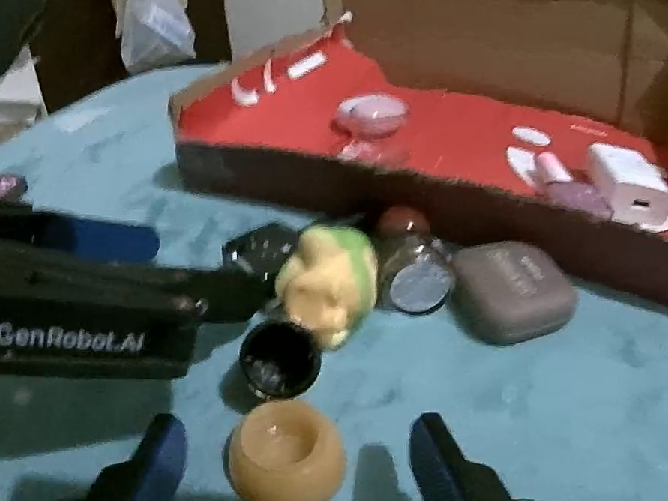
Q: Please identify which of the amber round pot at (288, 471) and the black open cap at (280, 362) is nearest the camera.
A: The amber round pot
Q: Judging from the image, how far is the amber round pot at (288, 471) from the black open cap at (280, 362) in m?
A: 0.04 meters
